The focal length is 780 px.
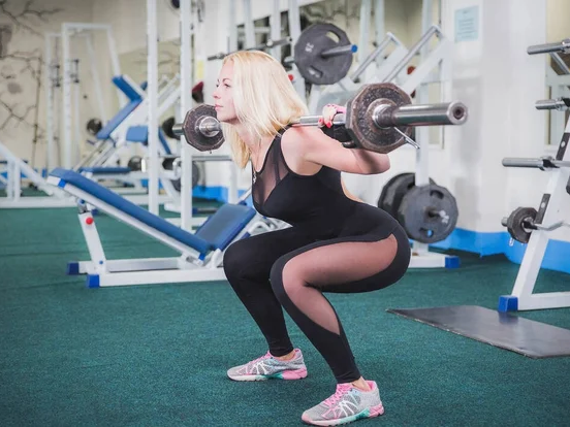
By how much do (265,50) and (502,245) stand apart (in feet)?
7.01

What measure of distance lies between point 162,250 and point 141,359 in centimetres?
276

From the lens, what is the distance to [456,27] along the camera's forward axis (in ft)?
15.8

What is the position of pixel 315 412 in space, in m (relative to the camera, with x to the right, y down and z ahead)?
(0.08, 0.49, 1.92)

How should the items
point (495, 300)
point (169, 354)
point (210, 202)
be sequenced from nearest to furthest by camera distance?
point (169, 354), point (495, 300), point (210, 202)

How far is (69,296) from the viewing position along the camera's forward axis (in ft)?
11.8

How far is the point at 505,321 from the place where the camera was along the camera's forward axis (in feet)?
10.1

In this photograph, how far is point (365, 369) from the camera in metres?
2.41

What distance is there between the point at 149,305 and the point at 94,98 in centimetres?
896

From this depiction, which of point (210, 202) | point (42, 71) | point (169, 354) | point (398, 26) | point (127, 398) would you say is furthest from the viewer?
point (42, 71)

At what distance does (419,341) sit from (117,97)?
9.28m

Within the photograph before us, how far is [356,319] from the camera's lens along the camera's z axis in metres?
3.13

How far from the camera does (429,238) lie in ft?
14.4

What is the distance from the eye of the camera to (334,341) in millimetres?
1908

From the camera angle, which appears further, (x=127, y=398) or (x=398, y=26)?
(x=398, y=26)

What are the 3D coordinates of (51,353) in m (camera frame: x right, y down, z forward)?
(-0.78, 0.47, 2.60)

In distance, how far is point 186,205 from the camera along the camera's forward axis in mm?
4870

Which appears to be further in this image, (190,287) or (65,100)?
(65,100)

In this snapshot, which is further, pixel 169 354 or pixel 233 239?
pixel 233 239

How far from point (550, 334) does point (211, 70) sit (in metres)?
6.35

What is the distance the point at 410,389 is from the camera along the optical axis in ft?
7.24

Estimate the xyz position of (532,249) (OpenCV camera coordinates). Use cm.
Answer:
(104, 15, 328)

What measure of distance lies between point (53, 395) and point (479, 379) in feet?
4.02
